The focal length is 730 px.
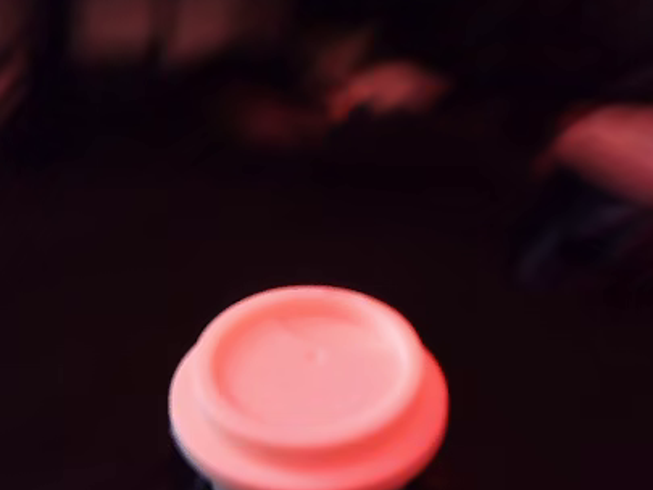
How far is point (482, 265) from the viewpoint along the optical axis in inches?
16.77

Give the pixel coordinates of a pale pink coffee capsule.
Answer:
[308, 395]

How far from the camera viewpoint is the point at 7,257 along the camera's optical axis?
34.4 centimetres

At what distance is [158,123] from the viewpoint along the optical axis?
1.658ft

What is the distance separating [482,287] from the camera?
0.406 metres

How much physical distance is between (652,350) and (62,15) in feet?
1.362

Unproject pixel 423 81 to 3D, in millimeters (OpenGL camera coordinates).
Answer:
(84, 143, -652)

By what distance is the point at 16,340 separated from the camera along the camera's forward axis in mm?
302

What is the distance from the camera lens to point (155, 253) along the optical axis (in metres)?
0.378

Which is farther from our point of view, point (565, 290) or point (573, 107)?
point (573, 107)

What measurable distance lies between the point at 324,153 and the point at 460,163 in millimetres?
100

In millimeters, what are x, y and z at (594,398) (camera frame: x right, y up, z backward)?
(121, -70, -339)

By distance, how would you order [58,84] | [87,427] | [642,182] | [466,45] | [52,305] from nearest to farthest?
[87,427]
[52,305]
[642,182]
[58,84]
[466,45]

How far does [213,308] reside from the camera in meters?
0.350

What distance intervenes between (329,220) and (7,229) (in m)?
0.182

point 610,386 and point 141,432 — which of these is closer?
point 141,432

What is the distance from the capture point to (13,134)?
1.523 ft

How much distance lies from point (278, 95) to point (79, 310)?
32.5 cm
